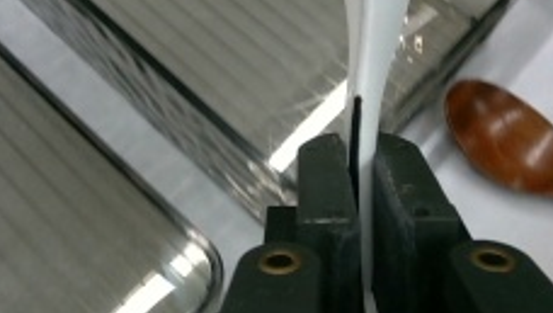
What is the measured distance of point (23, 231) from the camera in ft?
0.710

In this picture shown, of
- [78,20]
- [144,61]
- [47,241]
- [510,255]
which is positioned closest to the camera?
[510,255]

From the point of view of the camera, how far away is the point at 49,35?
0.249 metres

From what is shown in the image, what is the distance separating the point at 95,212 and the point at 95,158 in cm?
2.3

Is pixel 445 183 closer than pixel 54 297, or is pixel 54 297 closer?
pixel 54 297

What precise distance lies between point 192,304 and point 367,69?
15.0 cm

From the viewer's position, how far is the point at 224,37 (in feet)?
0.826

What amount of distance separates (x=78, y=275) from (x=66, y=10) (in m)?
0.101

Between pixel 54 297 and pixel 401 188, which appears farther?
pixel 54 297

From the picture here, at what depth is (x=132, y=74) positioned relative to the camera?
0.194 metres

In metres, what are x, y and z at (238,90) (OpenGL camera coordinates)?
(-0.017, 0.030, -0.241)

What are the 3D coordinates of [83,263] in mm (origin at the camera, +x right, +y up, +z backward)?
(-75, -42, -212)

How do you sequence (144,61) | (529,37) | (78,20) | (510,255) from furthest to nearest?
(529,37)
(78,20)
(144,61)
(510,255)

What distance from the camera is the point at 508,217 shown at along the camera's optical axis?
0.225 metres

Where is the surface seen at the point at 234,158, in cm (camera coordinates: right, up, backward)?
(-1.3, -0.1, -16.8)

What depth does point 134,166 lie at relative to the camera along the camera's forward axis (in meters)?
0.228

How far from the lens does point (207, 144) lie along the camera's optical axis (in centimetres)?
18.2

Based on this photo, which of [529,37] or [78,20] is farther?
[529,37]

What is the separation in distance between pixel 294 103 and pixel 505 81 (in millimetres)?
105

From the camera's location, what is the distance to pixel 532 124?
220mm

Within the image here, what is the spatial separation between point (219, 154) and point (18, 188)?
98 millimetres

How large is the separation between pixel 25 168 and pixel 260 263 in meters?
0.187

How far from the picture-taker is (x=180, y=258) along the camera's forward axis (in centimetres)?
21.4
